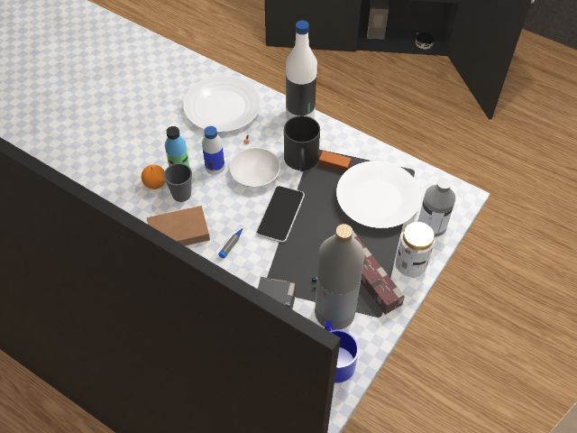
Find the distance between the bottle seen at [176, 147] and the camera. Write numbers in words.
six feet

I want the one farther from the camera, the point at [557, 202] or the cup seen at [178, 181].
the point at [557, 202]

I'd like the distance from the camera to the point at [324, 318]. Write numbers in words.
five feet

Could you check which is nearer to the camera, the point at [358, 389] or the phone seen at [280, 214]?
the point at [358, 389]

